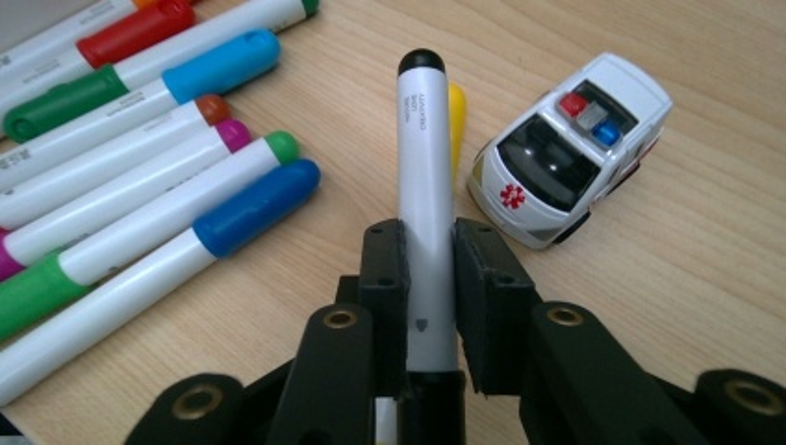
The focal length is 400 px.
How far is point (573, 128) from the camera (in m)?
0.120
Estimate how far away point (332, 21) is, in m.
0.183
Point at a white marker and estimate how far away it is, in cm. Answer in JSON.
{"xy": [121, 195], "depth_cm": 14.3}
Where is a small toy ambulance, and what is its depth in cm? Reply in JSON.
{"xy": [568, 151], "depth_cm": 12.3}
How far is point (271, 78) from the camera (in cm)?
17.3
